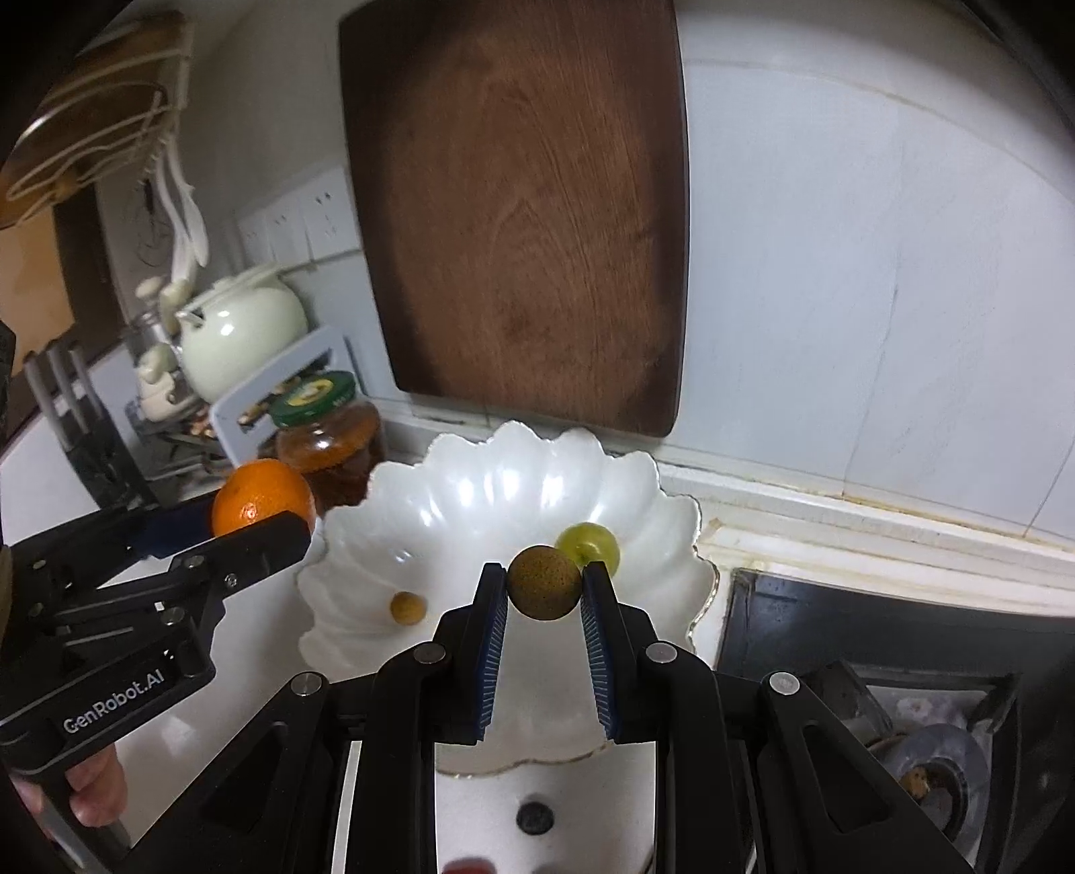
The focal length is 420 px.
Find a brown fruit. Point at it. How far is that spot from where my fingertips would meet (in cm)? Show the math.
Where the fingertips would meet: at (547, 576), depth ≈ 12.9 cm
Brown fruit: at (543, 577), depth ≈ 11.3 cm
Forward = object depth − fingertip depth = 11.3 − 12.9 = -1.6 cm
Right of the fingertips ≈ -0.1 cm
Down from the fingertips ≈ -0.4 cm
Straight-line distance = √(forward² + right² + down²) = √((-1.6)² + (-0.1)² + (-0.4)²) = 1.7 cm
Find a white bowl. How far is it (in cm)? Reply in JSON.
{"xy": [457, 511], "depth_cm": 35.5}
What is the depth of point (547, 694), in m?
0.235
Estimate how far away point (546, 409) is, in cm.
32.4
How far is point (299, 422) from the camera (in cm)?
28.5
